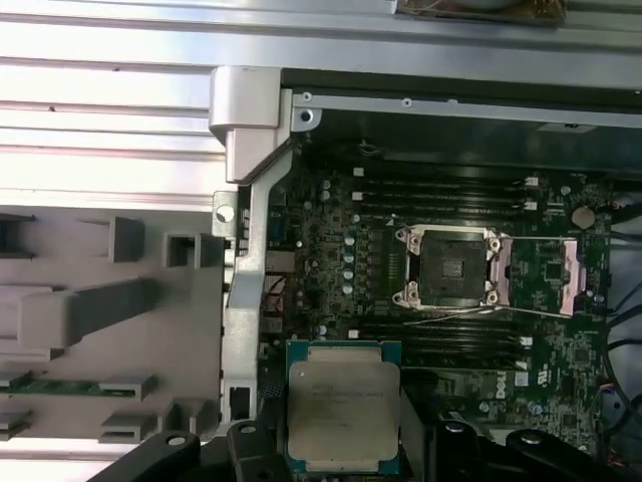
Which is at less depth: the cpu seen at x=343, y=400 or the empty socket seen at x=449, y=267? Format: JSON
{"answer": "cpu"}
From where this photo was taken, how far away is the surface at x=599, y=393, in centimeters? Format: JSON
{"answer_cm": 35.4}
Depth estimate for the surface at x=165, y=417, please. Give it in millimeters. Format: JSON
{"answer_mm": 325}
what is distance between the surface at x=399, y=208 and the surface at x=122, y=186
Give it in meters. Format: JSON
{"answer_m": 0.251}
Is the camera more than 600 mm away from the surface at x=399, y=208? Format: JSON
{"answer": false}
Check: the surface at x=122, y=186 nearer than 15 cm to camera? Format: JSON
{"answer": false}
